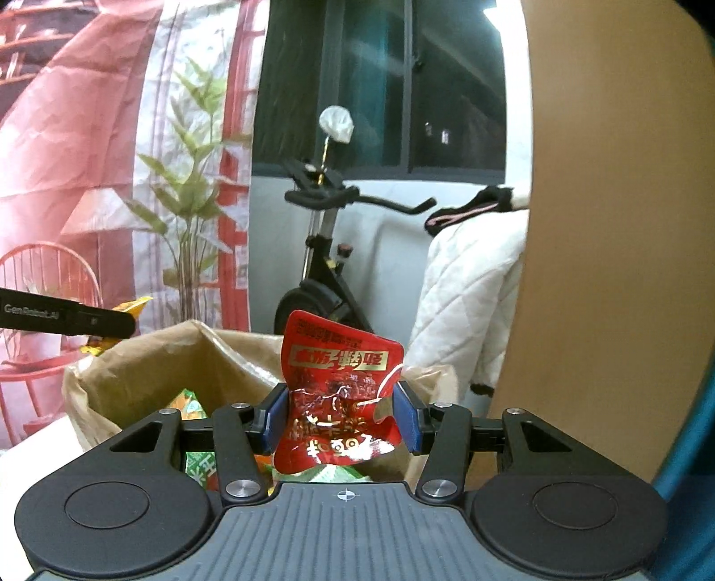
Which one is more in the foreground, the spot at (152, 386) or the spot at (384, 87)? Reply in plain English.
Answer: Between the spot at (152, 386) and the spot at (384, 87), the lens is nearest to the spot at (152, 386).
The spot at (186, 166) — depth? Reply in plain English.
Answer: Looking through the camera, the spot at (186, 166) is about 856mm away.
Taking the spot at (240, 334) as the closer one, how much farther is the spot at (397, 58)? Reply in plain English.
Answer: The depth of the spot at (397, 58) minus the depth of the spot at (240, 334) comes out to 956mm.
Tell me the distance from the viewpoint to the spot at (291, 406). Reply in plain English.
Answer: Relative to the camera, the spot at (291, 406) sits at a depth of 126mm.
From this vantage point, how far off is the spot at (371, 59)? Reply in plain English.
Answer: The range from the camera to the spot at (371, 59) is 1441mm.
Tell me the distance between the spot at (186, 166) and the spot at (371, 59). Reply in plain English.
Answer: As the crow flies, the spot at (186, 166) to the spot at (371, 59) is 1266mm.
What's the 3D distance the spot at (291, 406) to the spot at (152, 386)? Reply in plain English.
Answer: A straight line from the spot at (291, 406) to the spot at (152, 386) would be 259mm long.
